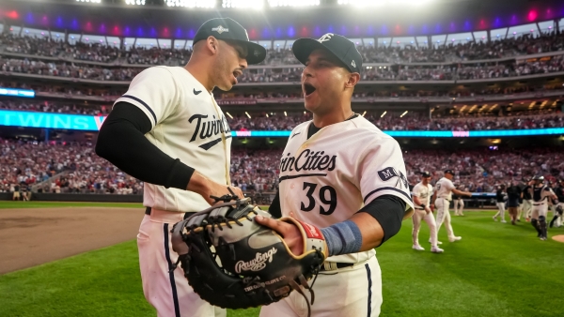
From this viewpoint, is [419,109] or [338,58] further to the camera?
[419,109]

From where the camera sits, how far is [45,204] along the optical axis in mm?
22641

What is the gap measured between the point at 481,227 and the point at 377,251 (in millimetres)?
8210

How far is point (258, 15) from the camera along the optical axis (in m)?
46.1

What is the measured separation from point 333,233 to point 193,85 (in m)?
1.52

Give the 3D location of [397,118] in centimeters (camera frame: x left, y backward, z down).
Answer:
(-1463, -4378, -508)

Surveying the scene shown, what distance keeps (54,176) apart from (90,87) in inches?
832

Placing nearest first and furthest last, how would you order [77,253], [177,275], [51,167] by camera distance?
1. [177,275]
2. [77,253]
3. [51,167]

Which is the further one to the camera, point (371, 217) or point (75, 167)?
point (75, 167)

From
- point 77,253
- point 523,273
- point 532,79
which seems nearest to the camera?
point 523,273

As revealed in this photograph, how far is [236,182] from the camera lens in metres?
33.1

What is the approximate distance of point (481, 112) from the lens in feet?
153

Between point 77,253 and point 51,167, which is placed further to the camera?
point 51,167

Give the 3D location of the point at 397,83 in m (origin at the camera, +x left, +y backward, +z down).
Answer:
(-14.94, -44.72, -9.82)

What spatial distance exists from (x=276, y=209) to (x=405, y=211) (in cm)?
104

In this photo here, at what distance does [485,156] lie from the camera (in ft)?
131

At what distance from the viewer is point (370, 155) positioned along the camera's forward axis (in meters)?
1.89

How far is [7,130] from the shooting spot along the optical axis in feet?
140

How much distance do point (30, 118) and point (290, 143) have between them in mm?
49117

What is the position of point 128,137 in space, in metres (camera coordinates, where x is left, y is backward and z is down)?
(0.73, -1.64, -0.10)

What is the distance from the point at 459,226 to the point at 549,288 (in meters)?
9.84

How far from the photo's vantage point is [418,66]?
47.8 meters

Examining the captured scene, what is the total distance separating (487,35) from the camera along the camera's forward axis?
49.2 m
